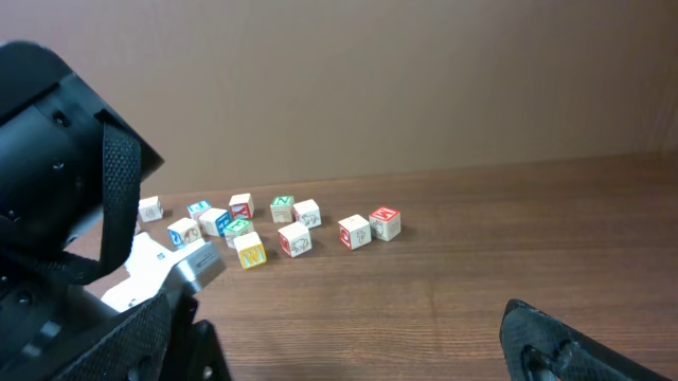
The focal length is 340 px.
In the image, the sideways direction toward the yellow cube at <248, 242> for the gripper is left.
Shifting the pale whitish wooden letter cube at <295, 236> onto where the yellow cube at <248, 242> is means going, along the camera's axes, 6 centimeters left, 1 centimeter down and 1 centimeter back.
